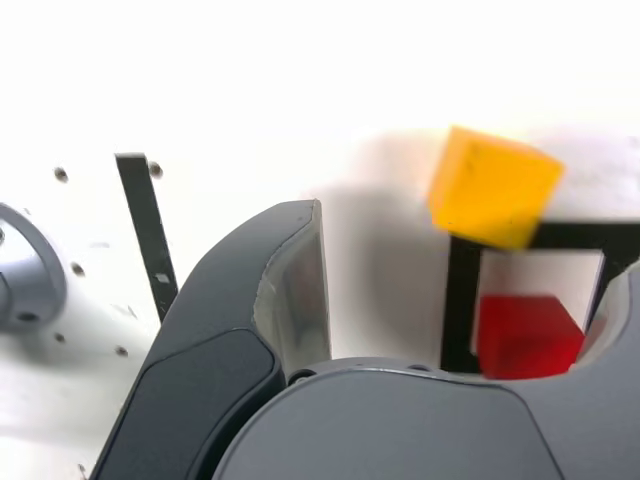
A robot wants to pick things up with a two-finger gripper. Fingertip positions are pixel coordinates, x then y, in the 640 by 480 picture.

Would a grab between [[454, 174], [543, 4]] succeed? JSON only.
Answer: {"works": false, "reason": "finger_hits_object"}

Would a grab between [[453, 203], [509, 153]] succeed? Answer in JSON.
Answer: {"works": false, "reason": "too_narrow"}

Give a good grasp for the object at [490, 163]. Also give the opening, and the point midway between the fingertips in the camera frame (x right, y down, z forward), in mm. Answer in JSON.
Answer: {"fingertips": [[422, 229], [546, 121]], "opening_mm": 75, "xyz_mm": [80, -30, 190]}

